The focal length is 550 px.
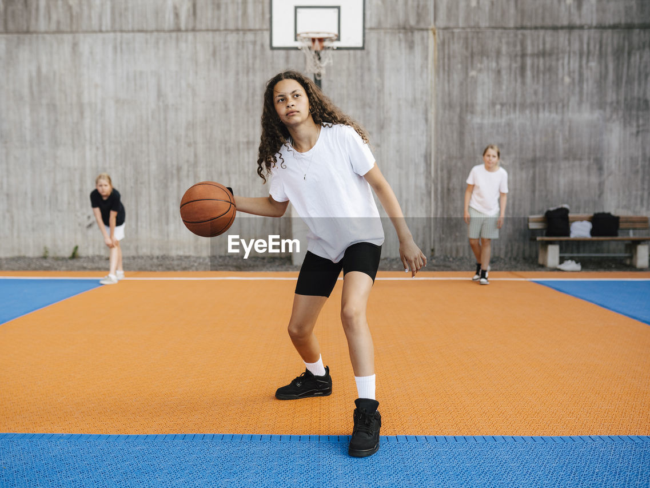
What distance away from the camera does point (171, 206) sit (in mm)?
9820

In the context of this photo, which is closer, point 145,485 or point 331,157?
point 145,485

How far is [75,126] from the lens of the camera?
9.78 metres

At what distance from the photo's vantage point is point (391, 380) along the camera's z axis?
3.29 m

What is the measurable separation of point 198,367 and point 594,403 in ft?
7.62

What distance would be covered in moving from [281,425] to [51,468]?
0.98 metres

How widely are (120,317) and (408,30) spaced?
702 cm

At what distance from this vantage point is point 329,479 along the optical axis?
6.93 ft

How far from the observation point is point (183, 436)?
97.7 inches

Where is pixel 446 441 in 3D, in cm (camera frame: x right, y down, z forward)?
(53, 87, 243)

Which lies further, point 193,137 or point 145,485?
point 193,137

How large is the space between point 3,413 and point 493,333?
342 cm

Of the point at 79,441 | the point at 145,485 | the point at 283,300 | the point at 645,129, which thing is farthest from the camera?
the point at 645,129

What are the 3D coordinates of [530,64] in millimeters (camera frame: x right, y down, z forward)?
(3529, -3087, 9524)

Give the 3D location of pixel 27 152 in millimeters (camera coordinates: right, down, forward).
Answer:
(-5329, -1636, 9828)

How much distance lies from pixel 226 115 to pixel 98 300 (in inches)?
189

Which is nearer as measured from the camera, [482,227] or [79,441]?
[79,441]

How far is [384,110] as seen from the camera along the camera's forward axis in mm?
9556

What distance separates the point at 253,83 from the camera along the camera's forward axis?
9.66 meters

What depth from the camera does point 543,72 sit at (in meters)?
9.53

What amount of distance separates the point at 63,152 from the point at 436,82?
21.9 feet

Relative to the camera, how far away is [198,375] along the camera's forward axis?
3.39 m

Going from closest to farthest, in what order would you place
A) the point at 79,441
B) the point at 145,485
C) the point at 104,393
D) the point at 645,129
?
the point at 145,485 < the point at 79,441 < the point at 104,393 < the point at 645,129
